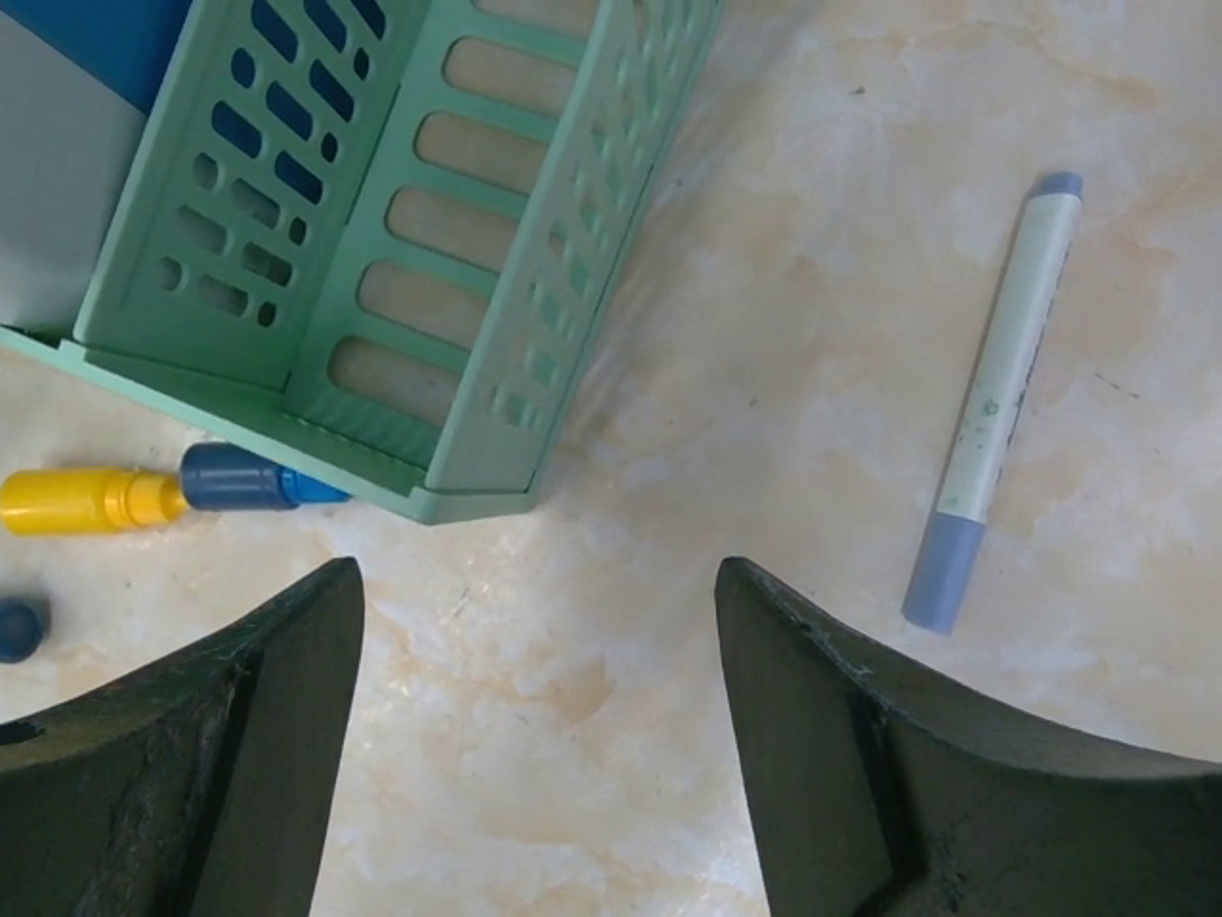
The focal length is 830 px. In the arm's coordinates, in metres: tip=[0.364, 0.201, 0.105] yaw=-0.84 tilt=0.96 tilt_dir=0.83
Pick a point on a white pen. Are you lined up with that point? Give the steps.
White pen: at (951, 539)
Spot straight below the gripper: (591, 562)
Offset right in the image ≈ 0.095 m
Offset up in the image ≈ 0.007 m
Image right, in the arm's axes = (cos(yaw), sin(yaw)) = (cos(-0.84), sin(-0.84)) = (0.667, -0.745)
Image up, in the arm's axes = (-sin(yaw), cos(yaw)) = (0.745, 0.667)
Move = offset right × image right + offset up × image up = 0.095 × (0.667, -0.745) + 0.007 × (0.745, 0.667) = (0.069, -0.066) m
Goal = tip + move = (0.364, 0.201) + (0.069, -0.066) = (0.433, 0.135) m
Length of the move = √(0.069² + (-0.066)²) = 0.095 m
Lined up (within 0.02 m)? 0.095 ≥ 0.02, so no
